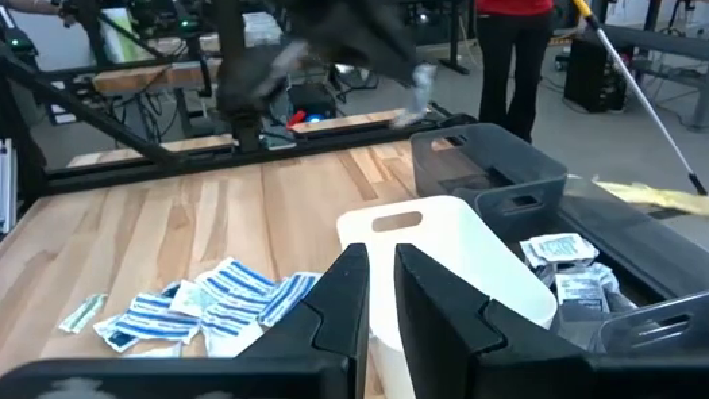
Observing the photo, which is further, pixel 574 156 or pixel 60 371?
pixel 574 156

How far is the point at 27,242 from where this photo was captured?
0.603 meters

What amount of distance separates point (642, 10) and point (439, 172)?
381.5cm

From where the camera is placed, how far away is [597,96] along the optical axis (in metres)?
3.242

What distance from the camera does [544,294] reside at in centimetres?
32.3

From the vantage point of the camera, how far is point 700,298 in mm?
316

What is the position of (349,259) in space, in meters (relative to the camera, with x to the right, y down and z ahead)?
(-0.001, 0.013, 0.096)

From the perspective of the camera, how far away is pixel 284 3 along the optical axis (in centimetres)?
30.2

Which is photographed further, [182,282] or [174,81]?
[174,81]

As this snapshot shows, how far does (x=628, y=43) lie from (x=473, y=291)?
383.2cm

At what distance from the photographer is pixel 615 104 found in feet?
10.848

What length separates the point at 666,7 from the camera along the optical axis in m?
3.326

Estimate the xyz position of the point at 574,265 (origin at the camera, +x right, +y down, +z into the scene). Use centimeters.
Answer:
(20.9, 6.3, 41.9)

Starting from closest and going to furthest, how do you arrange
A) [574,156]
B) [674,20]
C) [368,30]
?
[368,30], [574,156], [674,20]

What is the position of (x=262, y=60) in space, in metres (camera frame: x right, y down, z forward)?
(-0.060, -0.091, 0.285)

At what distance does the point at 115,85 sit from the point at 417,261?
186.7 centimetres

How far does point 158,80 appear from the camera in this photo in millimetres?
1701

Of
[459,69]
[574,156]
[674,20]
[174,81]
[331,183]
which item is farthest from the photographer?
[459,69]

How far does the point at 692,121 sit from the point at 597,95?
23.99 inches

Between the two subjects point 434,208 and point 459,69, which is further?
point 459,69

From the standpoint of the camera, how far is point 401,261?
9.5 cm

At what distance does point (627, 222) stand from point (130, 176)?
735 millimetres

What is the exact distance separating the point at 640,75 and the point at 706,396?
4.135 meters
